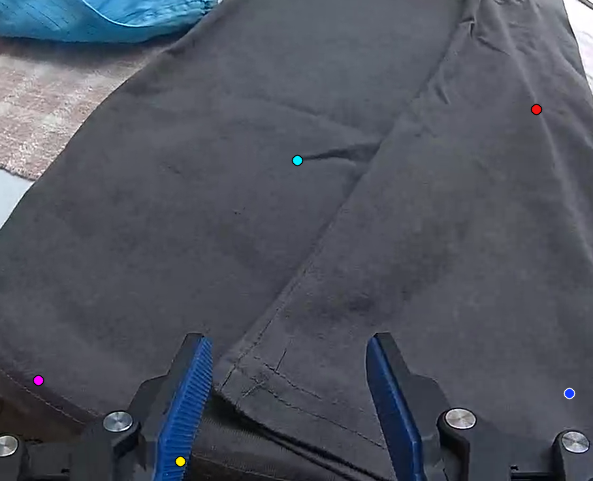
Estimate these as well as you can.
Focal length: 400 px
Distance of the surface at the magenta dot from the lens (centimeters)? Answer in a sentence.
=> The distance from the camera to the surface at the magenta dot is 12.2 cm.
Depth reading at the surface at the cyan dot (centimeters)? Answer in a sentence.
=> The depth of the surface at the cyan dot is 18.9 cm.
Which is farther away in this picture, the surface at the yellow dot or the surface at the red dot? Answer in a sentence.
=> Between the surface at the yellow dot and the surface at the red dot, the greater distance from the camera belongs to the surface at the red dot.
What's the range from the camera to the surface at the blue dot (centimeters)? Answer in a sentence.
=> The surface at the blue dot lies at roughly 14.7 cm from the camera.
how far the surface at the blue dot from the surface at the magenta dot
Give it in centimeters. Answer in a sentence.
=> Between the surface at the blue dot and the surface at the magenta dot, the distance is 22.6 cm.
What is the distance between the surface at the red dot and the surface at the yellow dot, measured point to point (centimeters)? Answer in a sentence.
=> Taking depth into account, the surface at the red dot and the surface at the yellow dot are 29.5 cm apart.
